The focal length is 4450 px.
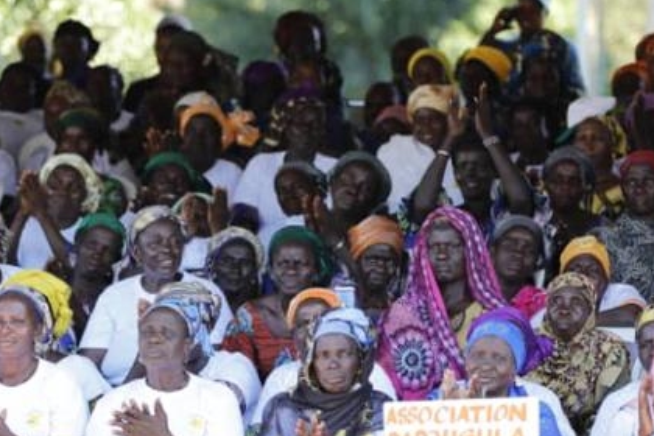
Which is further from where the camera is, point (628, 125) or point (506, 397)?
point (628, 125)

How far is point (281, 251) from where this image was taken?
53.3 feet

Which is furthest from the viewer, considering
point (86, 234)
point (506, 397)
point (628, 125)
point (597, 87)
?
point (597, 87)

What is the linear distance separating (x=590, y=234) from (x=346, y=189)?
3.26 ft

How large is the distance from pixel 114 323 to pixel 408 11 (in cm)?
4503

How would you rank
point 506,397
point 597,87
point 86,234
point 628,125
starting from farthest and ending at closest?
point 597,87 > point 628,125 > point 86,234 > point 506,397

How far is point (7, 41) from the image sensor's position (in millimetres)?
43163

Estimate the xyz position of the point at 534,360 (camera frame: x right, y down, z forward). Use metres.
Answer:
(0.68, 0.46, 14.47)

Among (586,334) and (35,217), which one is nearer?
(586,334)

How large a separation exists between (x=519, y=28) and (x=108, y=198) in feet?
16.1

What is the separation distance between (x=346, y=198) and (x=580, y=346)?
2.74 metres

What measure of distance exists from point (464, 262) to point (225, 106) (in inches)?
247

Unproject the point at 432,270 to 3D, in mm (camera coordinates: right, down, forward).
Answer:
(369, 183, 15611)

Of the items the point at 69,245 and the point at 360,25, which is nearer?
the point at 69,245

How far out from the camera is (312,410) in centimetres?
1414

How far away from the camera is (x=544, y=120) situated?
20639 millimetres

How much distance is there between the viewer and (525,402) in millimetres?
13180

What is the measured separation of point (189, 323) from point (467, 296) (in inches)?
68.6

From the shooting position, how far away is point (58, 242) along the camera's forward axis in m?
18.0

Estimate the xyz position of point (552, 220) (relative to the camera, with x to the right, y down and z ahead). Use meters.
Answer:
(0.91, 0.01, 18.01)

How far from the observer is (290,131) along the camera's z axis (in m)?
19.7

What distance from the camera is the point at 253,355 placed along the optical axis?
52.3 feet

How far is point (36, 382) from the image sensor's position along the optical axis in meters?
14.3
